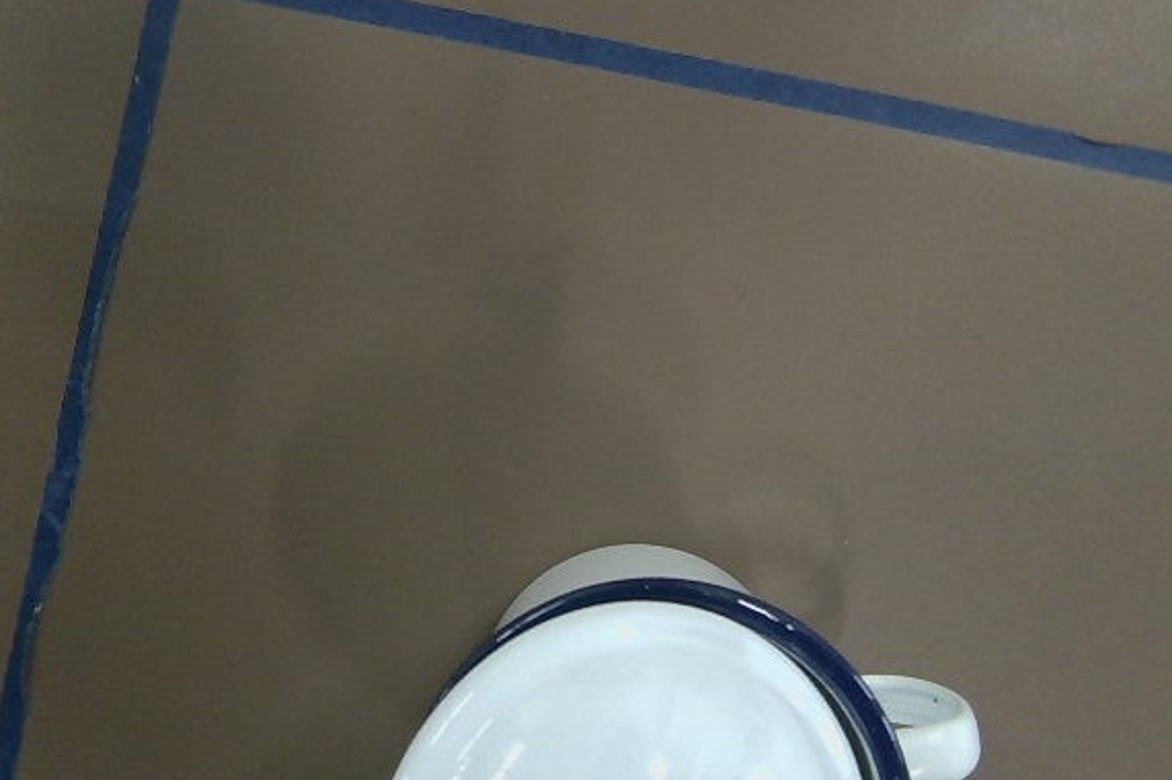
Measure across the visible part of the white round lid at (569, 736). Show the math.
Physical size ≈ 9.2 cm
Endpoints: (417, 736), (844, 736)
Size in the image = 844 - 417 = 427 px
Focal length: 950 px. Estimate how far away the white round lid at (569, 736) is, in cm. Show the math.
Depth = focal length * physical size / size in the image = 950 * 9.2 / 427 = 20.5 cm
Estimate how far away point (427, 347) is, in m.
0.30
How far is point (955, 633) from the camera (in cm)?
30.2
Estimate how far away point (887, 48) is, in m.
0.30
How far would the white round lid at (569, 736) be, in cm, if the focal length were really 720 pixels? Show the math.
Depth = focal length * physical size / size in the image = 720 * 9.2 / 427 = 15.5 cm
